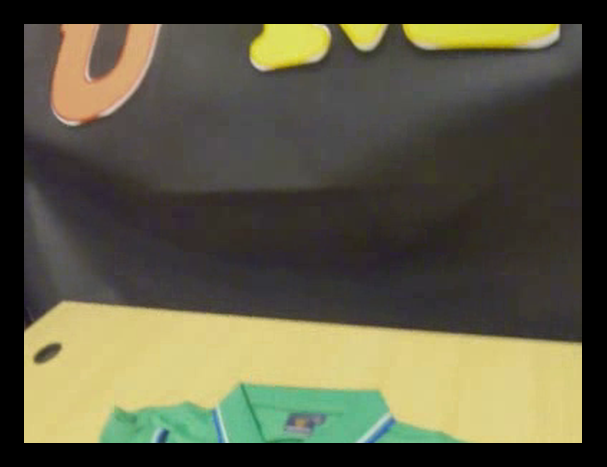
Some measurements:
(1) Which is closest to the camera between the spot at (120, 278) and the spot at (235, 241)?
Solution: spot at (235, 241)
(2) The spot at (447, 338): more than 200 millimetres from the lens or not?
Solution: Yes.
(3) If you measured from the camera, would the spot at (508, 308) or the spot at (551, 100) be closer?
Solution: spot at (551, 100)
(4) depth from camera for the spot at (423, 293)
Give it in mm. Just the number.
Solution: 517
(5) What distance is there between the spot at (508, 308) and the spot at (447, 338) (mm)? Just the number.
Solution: 81
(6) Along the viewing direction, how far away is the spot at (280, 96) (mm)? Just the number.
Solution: 513
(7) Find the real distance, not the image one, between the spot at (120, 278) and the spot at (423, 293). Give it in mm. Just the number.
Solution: 553
